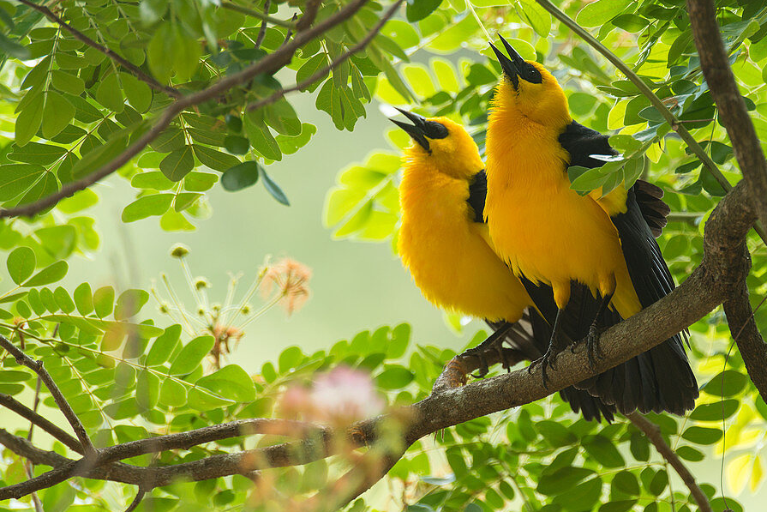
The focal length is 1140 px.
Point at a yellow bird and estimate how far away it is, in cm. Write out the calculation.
Position in the image: (578, 236)
Endpoints: (493, 46), (662, 408)
Size in pixels = √((662 − 493)² + (408 − 46)²) = 400 px
Physical size ≈ 20.5 cm
Depth = focal length × physical size / size in pixels = 1140 × 20.5 / 400 = 58.4 cm
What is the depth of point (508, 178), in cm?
59.0
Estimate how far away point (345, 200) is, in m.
0.70
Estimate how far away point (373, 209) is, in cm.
73.0
